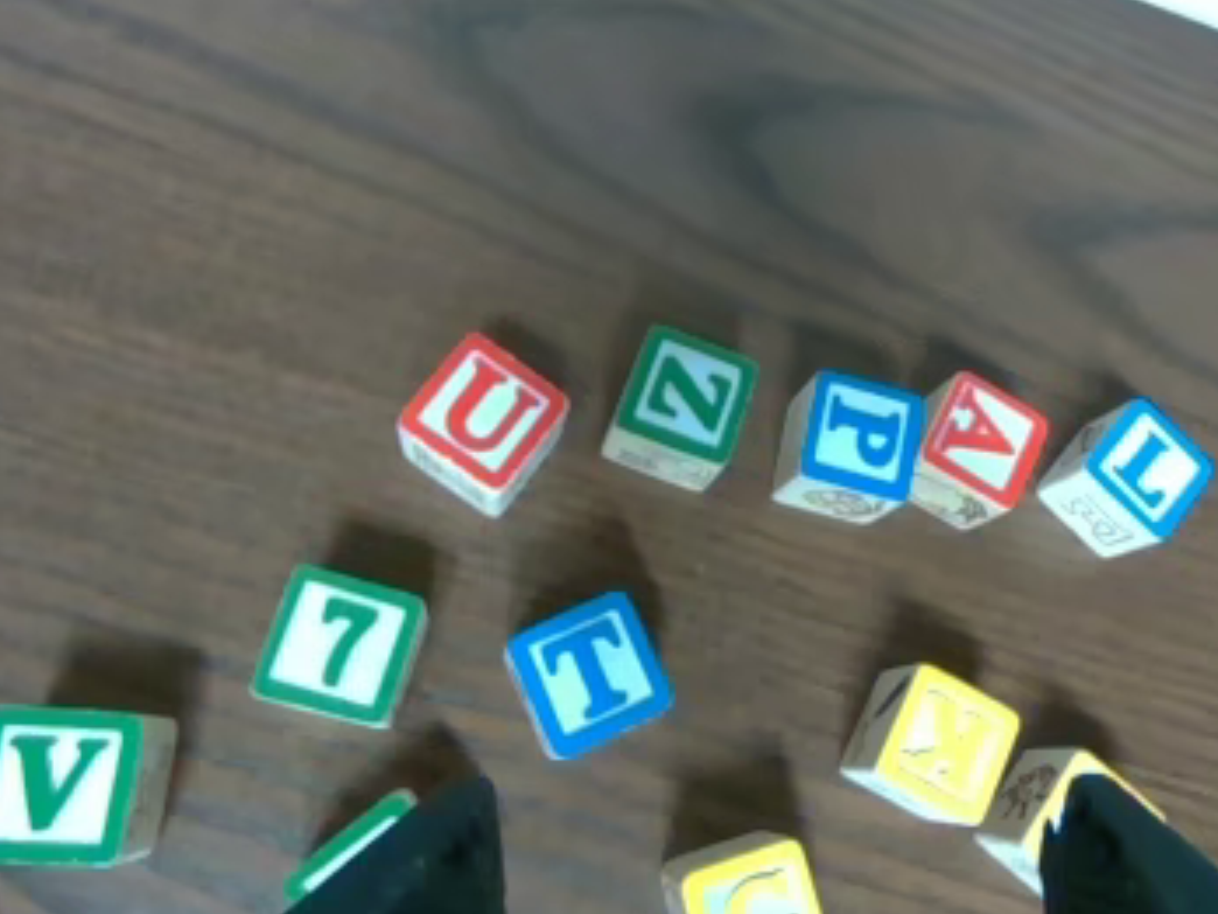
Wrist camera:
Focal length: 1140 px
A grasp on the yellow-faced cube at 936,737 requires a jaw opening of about four centimetres.
